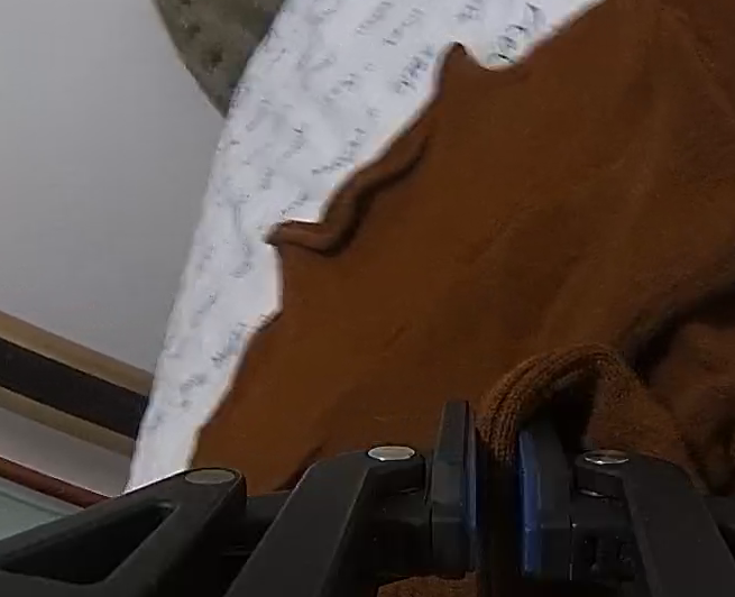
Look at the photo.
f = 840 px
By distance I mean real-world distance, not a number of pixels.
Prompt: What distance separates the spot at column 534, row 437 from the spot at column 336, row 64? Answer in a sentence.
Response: The straight-line distance between the spot at column 534, row 437 and the spot at column 336, row 64 is 18.6 in.

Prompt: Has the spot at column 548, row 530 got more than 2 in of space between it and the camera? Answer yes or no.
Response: yes

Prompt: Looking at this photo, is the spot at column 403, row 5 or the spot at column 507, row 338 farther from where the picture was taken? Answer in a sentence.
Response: In terms of distance to the camera, between the spot at column 403, row 5 and the spot at column 507, row 338 the larger belongs to the spot at column 403, row 5.

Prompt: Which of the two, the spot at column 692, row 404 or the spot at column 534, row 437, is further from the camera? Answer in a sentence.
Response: When the spot at column 692, row 404 and the spot at column 534, row 437 are compared by camera distance, the farther is the spot at column 692, row 404.

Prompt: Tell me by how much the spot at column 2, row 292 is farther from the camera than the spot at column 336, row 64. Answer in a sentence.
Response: With the spot at column 336, row 64 set to zero depth, the spot at column 2, row 292 sits at 31.4 in.

